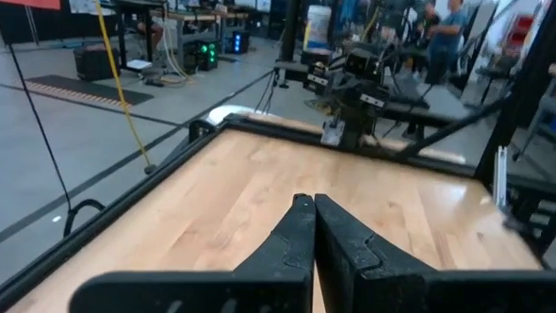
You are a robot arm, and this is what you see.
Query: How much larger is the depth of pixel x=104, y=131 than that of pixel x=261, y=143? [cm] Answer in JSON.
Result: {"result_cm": 184}
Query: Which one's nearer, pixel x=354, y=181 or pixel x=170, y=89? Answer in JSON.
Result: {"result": "pixel x=354, y=181"}
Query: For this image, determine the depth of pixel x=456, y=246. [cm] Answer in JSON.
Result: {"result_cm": 54}
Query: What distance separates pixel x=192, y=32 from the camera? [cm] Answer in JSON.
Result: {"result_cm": 509}
